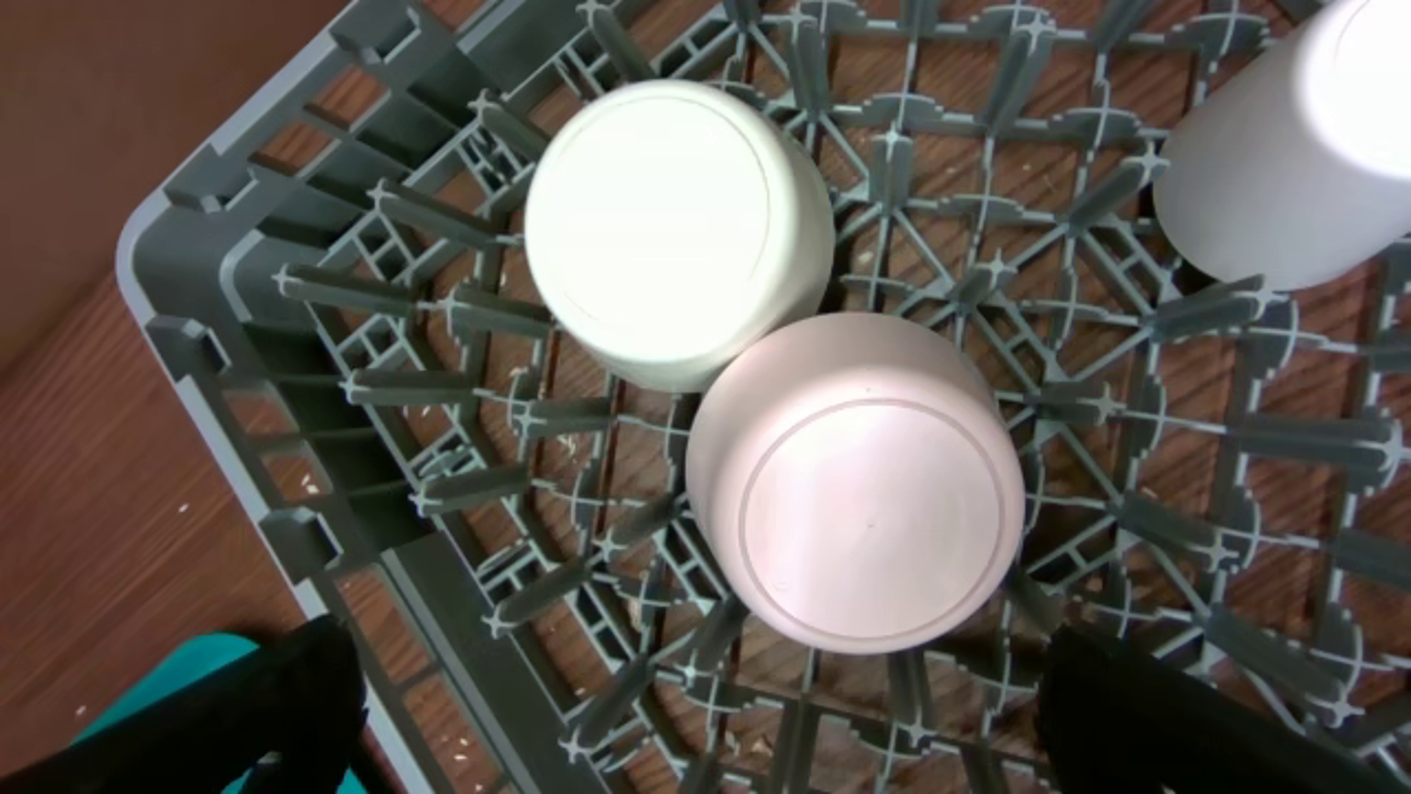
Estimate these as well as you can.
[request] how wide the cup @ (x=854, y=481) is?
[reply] Something like 3.9 in.
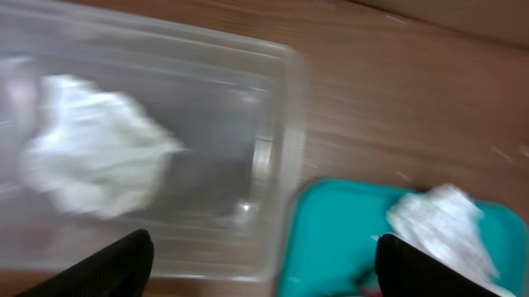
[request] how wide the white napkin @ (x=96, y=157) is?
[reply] Something like 5.2 in.
